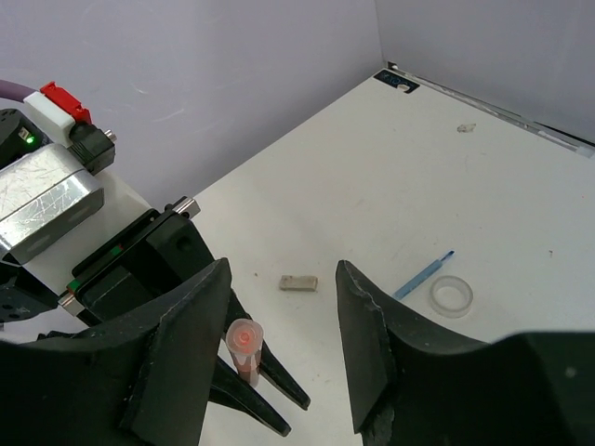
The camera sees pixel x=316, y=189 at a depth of 64.7 centimeters.
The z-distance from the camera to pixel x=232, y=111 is 72.1 centimeters.
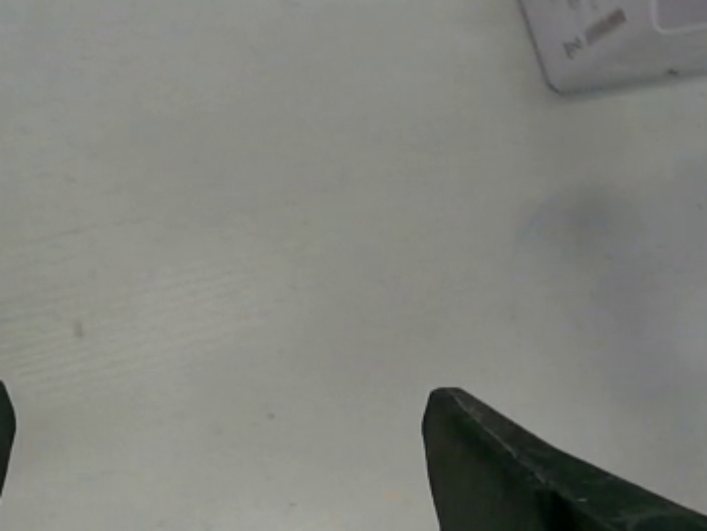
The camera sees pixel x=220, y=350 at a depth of 33.1 centimeters.
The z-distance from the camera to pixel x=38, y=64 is 32.2 centimeters.
